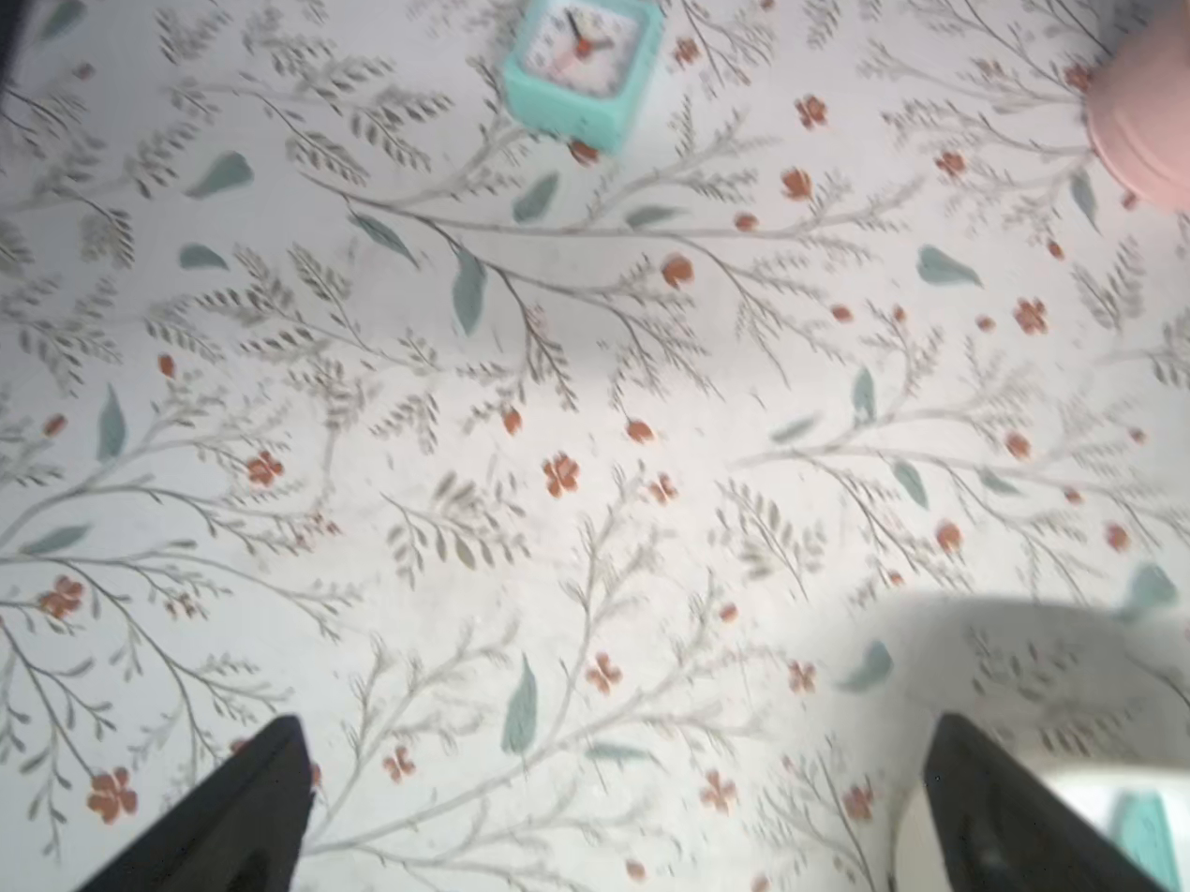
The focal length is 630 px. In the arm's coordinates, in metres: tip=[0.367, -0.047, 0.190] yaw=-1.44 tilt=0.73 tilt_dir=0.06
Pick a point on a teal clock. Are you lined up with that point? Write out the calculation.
Teal clock: at (587, 44)
Going straight down, the gripper lands at: (585, 633)
Error right in the image ≈ -0.003 m
Error up in the image ≈ 0.244 m
Image right, in the arm's axes = (cos(yaw), sin(yaw)) = (cos(-1.44), sin(-1.44)) = (0.130, -0.991)
Image up, in the arm's axes = (-sin(yaw), cos(yaw)) = (0.991, 0.130)
Move = error right × image right + error up × image up = -0.003 × (0.130, -0.991) + 0.244 × (0.991, 0.130) = (0.241, 0.035) m
Target = tip + move = (0.367, -0.047) + (0.241, 0.035) = (0.608, -0.012) m
Distance to move = √(0.241² + 0.035²) = 0.244 m
Lined up (within 0.02 m)? 0.244 ≥ 0.02, so no
